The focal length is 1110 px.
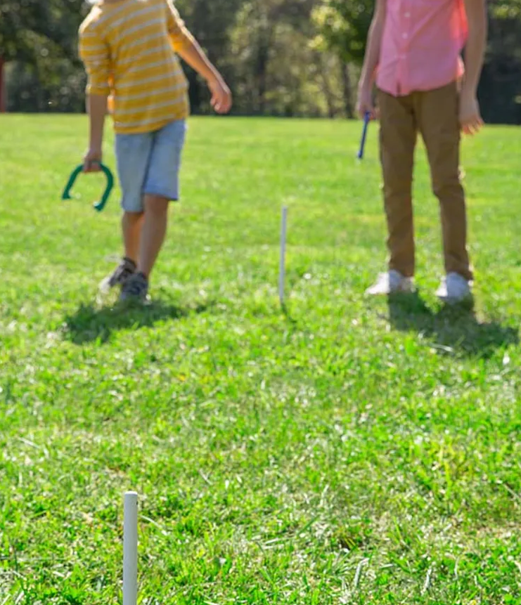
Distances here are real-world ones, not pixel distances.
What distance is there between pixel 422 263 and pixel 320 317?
7.21 ft

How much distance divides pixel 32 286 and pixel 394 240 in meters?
2.27

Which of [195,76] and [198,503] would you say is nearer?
[198,503]

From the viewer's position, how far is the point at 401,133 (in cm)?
655

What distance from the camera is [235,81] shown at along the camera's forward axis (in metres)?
52.6

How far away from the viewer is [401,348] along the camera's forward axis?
5307mm

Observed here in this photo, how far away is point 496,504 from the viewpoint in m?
3.43

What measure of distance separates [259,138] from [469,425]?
1943 centimetres

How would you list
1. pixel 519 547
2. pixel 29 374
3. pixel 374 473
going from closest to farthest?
pixel 519 547 < pixel 374 473 < pixel 29 374

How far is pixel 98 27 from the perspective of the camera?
6.47 m

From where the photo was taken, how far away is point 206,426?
4214 mm

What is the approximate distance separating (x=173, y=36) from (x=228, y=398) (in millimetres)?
2913

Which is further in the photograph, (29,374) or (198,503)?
(29,374)

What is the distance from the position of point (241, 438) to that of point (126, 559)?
7.01 ft

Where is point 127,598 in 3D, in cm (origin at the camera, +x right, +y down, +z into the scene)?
(-24, 52, 194)

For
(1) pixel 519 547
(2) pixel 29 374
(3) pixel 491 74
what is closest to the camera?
(1) pixel 519 547

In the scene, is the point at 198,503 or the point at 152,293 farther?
the point at 152,293

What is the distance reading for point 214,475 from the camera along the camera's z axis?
12.1ft

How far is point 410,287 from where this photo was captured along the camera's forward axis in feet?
22.2

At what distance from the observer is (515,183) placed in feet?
50.4

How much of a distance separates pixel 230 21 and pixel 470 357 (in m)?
45.6

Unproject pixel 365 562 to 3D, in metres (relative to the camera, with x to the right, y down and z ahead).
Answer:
(0.29, 0.72, 3.03)

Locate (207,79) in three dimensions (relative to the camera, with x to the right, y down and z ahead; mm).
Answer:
(-317, -1347, 6829)
